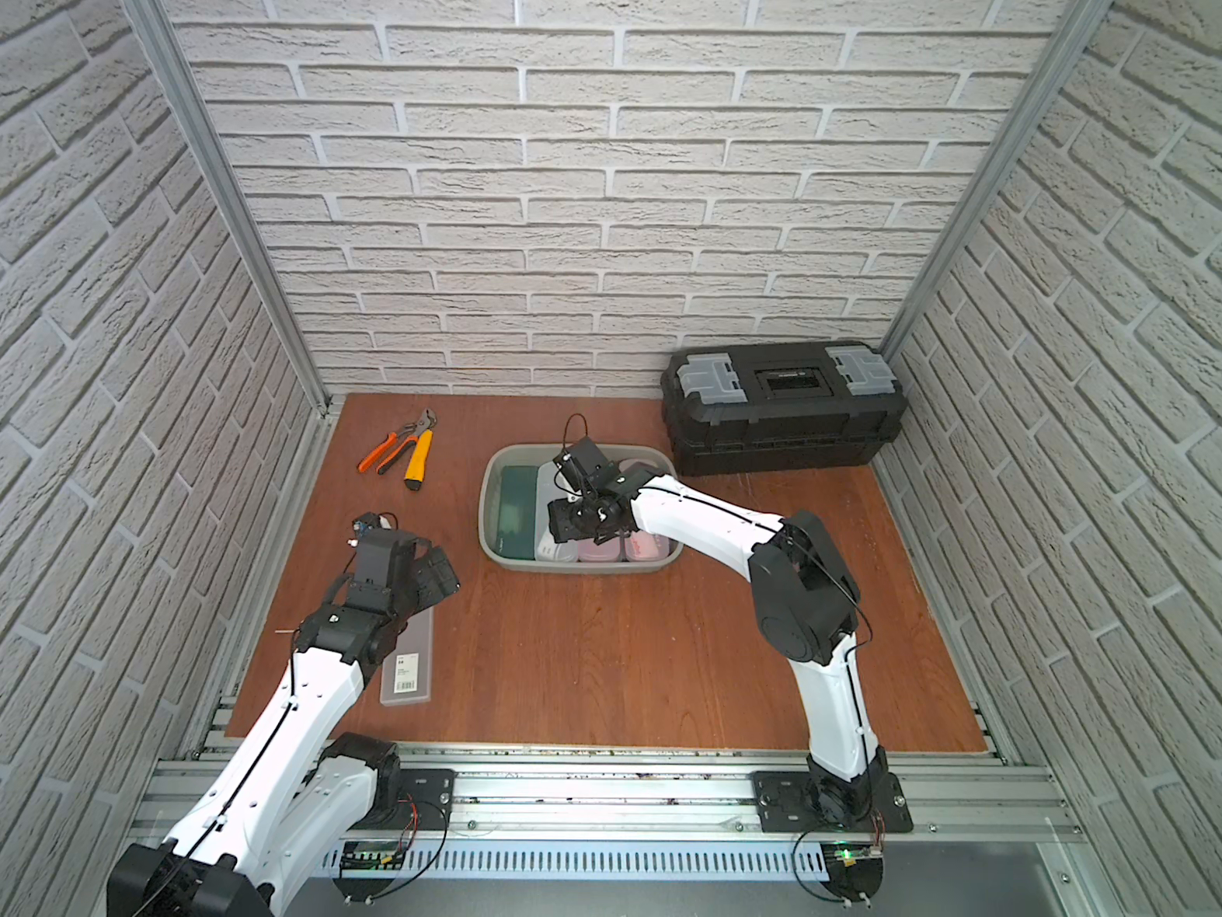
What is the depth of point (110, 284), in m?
0.675
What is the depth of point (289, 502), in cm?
111.6
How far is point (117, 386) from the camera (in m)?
0.691
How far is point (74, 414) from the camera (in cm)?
63.0
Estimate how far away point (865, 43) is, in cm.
75.8
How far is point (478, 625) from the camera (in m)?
0.919
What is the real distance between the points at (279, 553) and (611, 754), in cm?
67.2
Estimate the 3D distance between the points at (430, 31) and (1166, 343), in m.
0.956
